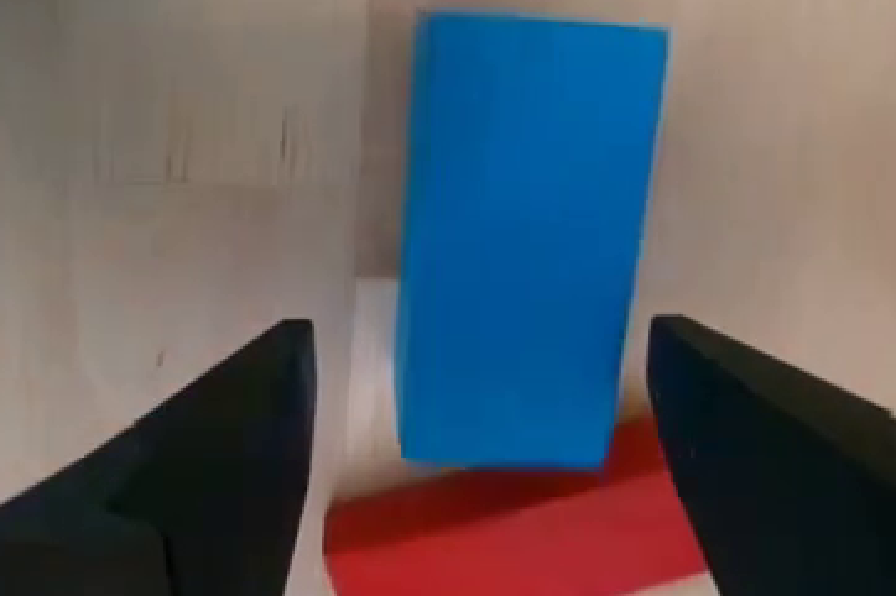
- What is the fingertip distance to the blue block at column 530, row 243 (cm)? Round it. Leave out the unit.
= 2
